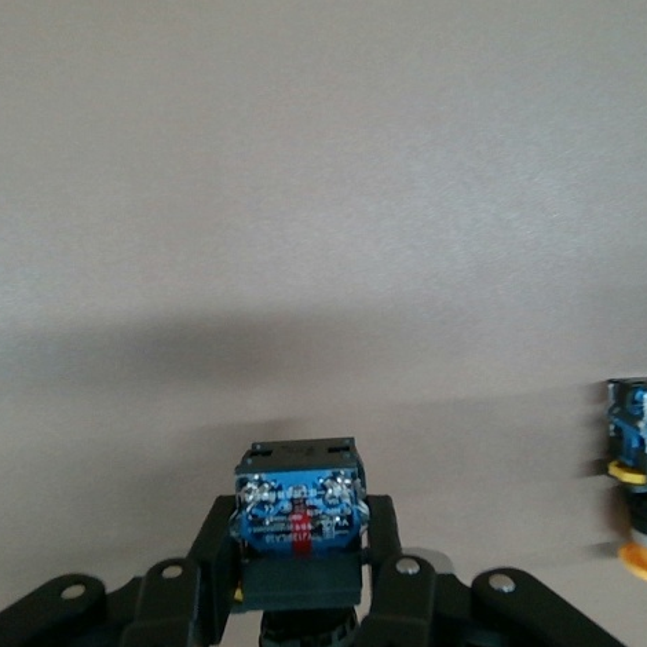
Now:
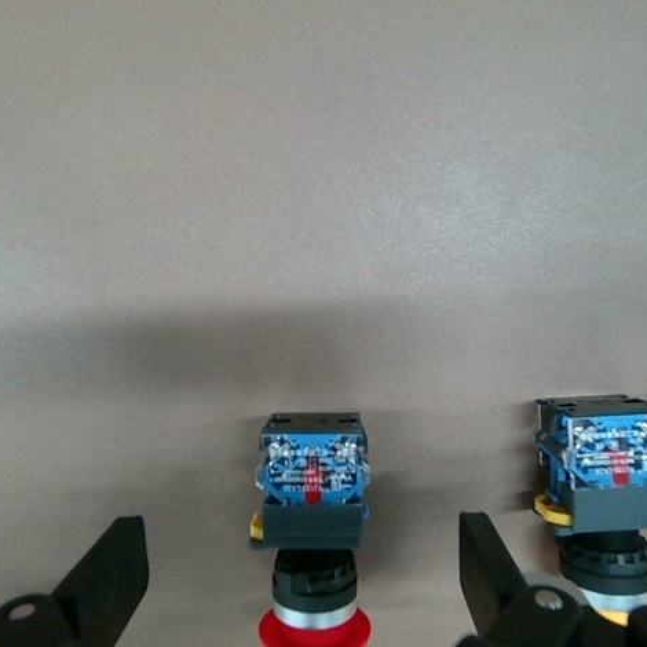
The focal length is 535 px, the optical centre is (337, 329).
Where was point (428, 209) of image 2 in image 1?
[517, 216]
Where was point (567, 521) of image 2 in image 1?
[643, 480]
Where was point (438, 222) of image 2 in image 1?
[526, 227]
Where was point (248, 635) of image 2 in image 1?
hidden
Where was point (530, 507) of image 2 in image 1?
[604, 472]
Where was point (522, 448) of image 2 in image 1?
[595, 421]
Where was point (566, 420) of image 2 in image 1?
[641, 395]
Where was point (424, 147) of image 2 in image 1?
[515, 163]
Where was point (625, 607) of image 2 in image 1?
out of view
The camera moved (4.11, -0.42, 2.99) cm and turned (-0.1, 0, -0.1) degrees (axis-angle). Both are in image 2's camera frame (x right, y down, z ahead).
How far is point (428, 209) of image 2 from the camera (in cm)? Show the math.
Match in image 1: (517, 216)
Lens distortion: small
Without the rotation = (517, 216) rotated by (0.1, 0, 0.1) degrees = (517, 215)
Shift in x = 517 - 428 = 89 px
Pixels from centre = 517 - 337 = 180 px
Depth = (focal length × move right - pixels from centre × move ahead) / shift = (535 × 4.11 - 180 × 2.99) / 89 = (2198.85 - 538.2) / 89 = 1660.65 / 89 = 18.7 cm
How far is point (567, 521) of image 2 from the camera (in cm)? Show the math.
Match in image 1: (643, 480)
Lens distortion: small
Without the rotation = (643, 480) rotated by (0.1, 0, 0.1) degrees = (643, 480)
Shift in x = 643 - 567 = 76 px
Pixels from centre = 643 - 337 = 306 px
Depth = (focal length × move right - pixels from centre × move ahead) / shift = (535 × 4.11 - 306 × 2.99) / 76 = (2198.85 - 914.94) / 76 = 1283.91 / 76 = 16.9 cm
